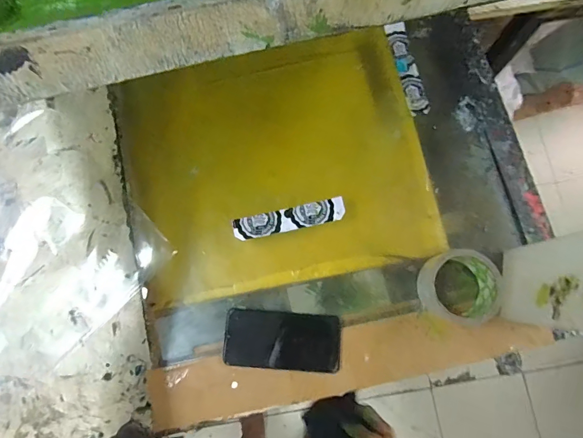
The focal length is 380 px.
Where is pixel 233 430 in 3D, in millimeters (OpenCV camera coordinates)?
(-179, 653, 1179)

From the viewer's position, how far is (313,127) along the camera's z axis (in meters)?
0.582

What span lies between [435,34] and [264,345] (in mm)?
529

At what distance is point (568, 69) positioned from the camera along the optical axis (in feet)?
4.008

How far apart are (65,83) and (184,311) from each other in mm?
353

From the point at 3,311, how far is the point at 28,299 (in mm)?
37

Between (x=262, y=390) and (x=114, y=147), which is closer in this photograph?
(x=262, y=390)

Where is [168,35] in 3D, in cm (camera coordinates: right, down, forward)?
(-7.9, -11.8, 24.5)

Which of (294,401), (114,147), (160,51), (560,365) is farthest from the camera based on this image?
(560,365)

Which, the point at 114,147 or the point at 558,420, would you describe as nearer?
the point at 114,147

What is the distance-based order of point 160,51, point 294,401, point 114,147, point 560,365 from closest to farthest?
1. point 160,51
2. point 294,401
3. point 114,147
4. point 560,365

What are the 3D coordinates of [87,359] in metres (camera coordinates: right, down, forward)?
(-0.272, 0.187, 0.507)

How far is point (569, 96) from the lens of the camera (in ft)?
4.329

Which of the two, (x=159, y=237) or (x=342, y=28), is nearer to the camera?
(x=342, y=28)

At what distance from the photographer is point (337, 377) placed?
497 millimetres

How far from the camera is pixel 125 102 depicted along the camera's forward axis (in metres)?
0.579

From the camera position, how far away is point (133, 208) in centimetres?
54.8

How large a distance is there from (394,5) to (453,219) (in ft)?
1.273

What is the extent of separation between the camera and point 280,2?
0.243m

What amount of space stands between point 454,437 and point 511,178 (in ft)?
3.505

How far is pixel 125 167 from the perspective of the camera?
563 millimetres

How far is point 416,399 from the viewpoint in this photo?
120.2cm

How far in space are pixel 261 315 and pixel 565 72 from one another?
1.320m
